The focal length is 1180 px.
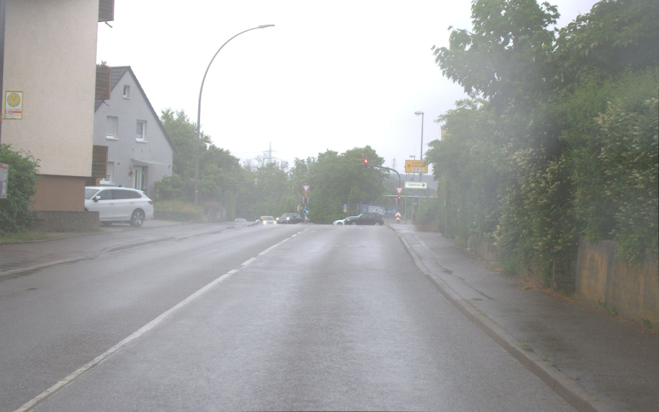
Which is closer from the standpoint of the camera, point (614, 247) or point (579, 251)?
point (614, 247)

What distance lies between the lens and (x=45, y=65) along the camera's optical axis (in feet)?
122

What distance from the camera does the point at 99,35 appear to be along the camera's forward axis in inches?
1539

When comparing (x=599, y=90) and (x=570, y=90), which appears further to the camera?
(x=570, y=90)

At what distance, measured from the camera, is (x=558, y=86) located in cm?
1772

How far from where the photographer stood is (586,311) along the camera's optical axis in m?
14.6

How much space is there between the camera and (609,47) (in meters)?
16.8

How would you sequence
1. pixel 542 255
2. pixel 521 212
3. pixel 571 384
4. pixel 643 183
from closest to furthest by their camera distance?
pixel 571 384 < pixel 643 183 < pixel 542 255 < pixel 521 212

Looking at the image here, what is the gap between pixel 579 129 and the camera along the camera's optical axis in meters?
17.2

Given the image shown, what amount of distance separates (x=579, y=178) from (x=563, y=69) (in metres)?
1.62

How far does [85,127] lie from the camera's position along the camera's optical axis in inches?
1524

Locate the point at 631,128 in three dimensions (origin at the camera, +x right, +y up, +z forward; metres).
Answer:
(3.44, 0.82, 13.29)

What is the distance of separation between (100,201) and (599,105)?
30314 millimetres

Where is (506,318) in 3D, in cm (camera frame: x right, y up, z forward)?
(209, -135, 1373)

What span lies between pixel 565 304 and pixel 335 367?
240 inches

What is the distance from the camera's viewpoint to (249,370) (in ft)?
33.0

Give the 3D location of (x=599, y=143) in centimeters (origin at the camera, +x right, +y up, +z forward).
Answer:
(340, 72, 1467)

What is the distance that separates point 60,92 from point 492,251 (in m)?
17.0

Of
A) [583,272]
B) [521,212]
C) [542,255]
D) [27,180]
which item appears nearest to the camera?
[583,272]

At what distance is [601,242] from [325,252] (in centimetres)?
1524

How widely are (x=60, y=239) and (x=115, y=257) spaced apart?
4796 millimetres

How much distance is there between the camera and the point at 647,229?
1317 cm

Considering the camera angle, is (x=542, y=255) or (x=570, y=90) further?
(x=542, y=255)
